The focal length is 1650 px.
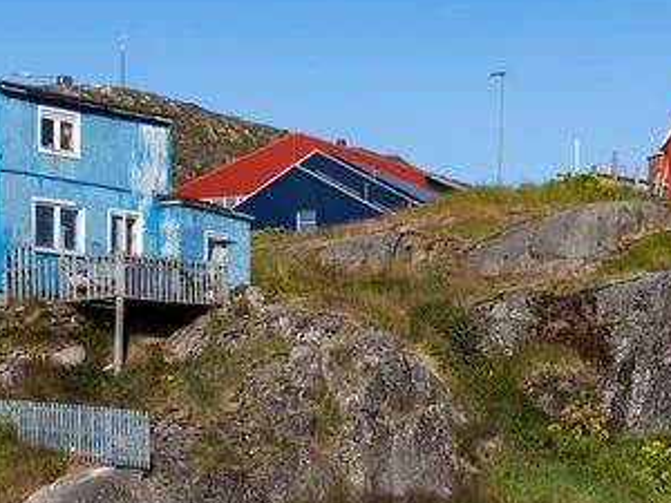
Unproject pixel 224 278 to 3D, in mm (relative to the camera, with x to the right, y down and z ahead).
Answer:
(-3255, 786, 48691)

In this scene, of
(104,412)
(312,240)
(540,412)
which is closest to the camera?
(104,412)

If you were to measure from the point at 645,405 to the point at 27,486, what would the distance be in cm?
1853

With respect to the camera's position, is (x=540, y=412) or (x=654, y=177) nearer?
(x=540, y=412)

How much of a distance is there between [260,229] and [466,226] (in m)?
14.6

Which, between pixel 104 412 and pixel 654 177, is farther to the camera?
pixel 654 177

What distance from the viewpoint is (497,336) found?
49.0 metres

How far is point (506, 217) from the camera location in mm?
60194

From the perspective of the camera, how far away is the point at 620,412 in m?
47.0

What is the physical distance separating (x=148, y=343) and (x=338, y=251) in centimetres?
1406

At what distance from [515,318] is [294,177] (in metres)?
25.5

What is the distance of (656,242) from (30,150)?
67.2 ft

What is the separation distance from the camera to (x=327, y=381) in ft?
144

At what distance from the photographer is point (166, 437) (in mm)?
40358

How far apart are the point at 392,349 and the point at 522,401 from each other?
455 cm

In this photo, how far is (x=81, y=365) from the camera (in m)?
44.2

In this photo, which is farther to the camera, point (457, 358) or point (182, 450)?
point (457, 358)

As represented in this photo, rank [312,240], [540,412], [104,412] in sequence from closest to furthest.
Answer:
[104,412] → [540,412] → [312,240]

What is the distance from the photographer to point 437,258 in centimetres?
5756

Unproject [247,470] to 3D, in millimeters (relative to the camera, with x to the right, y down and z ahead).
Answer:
(-2110, 5237, 39784)

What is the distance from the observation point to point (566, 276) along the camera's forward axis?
5215cm

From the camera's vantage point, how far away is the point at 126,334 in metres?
46.8

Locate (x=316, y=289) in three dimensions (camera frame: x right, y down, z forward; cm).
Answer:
(-57, 114, 4962)
